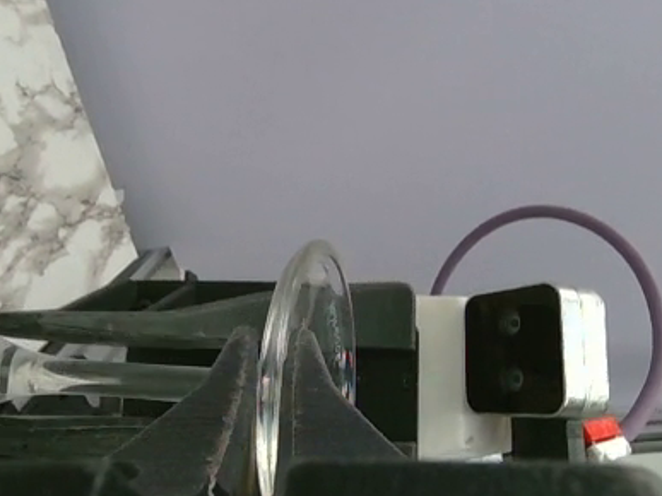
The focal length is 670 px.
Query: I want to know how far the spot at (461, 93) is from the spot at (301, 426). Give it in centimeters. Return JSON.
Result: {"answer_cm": 58.6}
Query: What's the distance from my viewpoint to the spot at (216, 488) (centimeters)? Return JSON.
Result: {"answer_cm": 6.6}
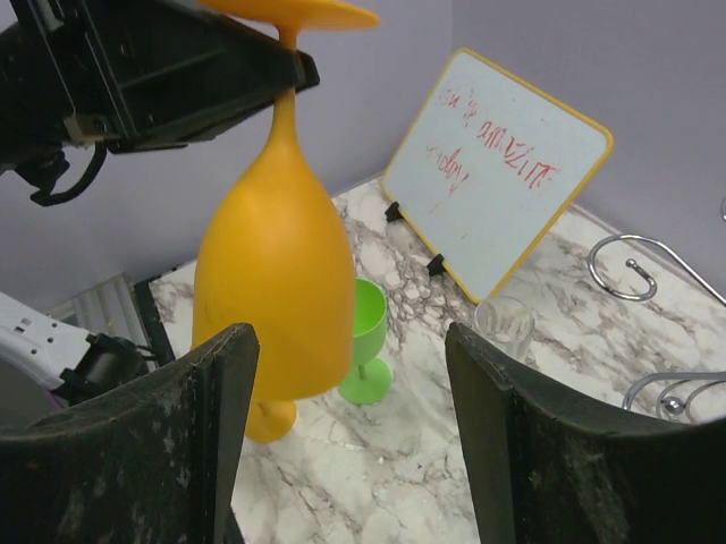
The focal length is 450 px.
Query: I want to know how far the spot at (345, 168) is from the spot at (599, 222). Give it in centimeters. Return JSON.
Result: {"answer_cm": 49.1}
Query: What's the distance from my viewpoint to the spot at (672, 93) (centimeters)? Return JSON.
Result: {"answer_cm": 57.5}
